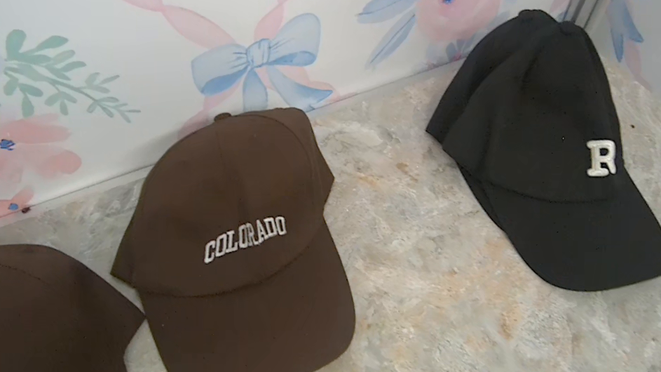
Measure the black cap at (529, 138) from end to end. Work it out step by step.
True size ≈ 25.5 cm
Opposite edges: (491, 33), (586, 290)
Size in pixels = sqrt((586 - 491)^2 + (290 - 33)^2) = 274 px
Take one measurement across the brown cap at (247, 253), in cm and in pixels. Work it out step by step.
True size ≈ 16.3 cm
Opposite edges: (146, 311), (322, 212)
Size in pixels = sqrt((322 - 146)^2 + (311 - 212)^2) = 202 px
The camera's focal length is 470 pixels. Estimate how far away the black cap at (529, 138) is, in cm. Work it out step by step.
Depth = focal length * true size / size in pixels = 470 * 25.5 / 274 = 43.7 cm
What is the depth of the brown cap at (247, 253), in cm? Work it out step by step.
Depth = focal length * true size / size in pixels = 470 * 16.3 / 202 = 37.9 cm
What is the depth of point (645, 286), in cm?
43.6
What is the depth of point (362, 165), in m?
0.504
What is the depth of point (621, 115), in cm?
58.5
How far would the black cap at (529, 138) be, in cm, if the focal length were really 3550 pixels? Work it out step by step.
Depth = focal length * true size / size in pixels = 3550 * 25.5 / 274 = 330.4 cm
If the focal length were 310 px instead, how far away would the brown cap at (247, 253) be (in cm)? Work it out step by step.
Depth = focal length * true size / size in pixels = 310 * 16.3 / 202 = 25.0 cm
